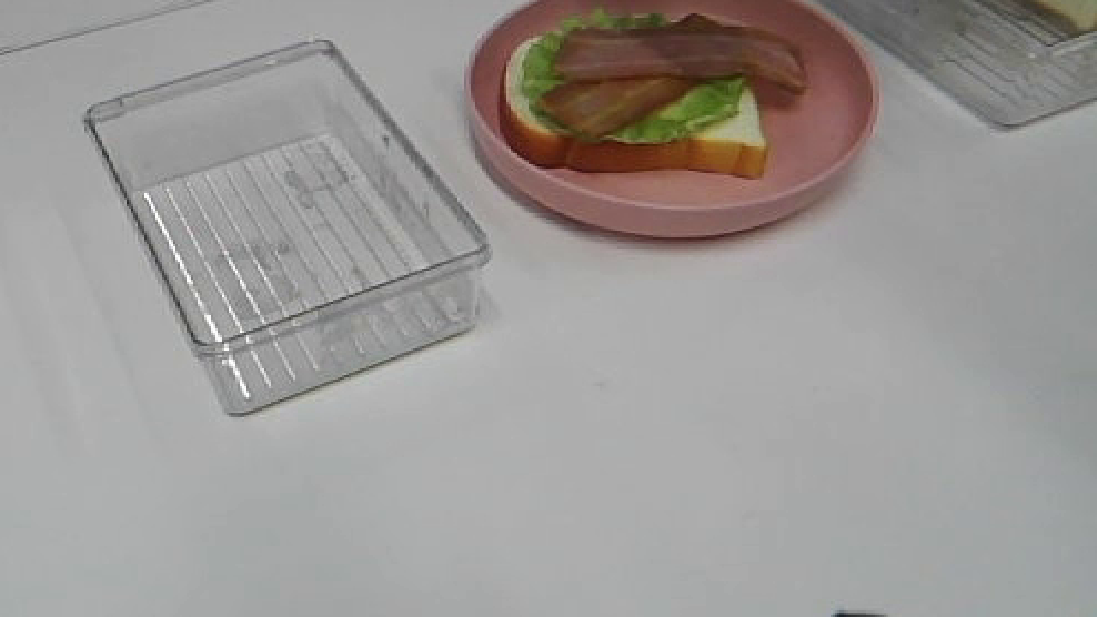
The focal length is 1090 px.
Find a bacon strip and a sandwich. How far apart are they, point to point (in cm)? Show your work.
Bacon strip: pixel (700, 47), depth ≈ 56.8 cm
Sandwich: pixel (607, 92), depth ≈ 55.5 cm
Gap across the image ≈ 5.7 cm
Depth gap = 56.8 - 55.5 = 1.3 cm
Straight-line distance = sqrt(gap across the image^2 + depth gap^2) = sqrt(5.7^2 + 1.3^2) = 5.8 cm
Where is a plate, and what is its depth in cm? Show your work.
Position in the image: (818, 129)
Edges: (469, 105), (878, 105)
Apparent span = 878 - 469 = 409 px
Physical span ≈ 20.5 cm
Distance = focal length * physical span / apparent span = 1090 * 20.5 / 409 = 54.6 cm
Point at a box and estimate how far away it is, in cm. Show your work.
Position in the image: (316, 256)
Edges: (160, 274), (415, 154)
Apparent span = sqrt((415 - 160)^2 + (274 - 154)^2) = 282 px
Physical span ≈ 13.5 cm
Distance = focal length * physical span / apparent span = 1090 * 13.5 / 282 = 52.2 cm
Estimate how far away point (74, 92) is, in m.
0.64
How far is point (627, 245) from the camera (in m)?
0.53
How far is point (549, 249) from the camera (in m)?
0.54
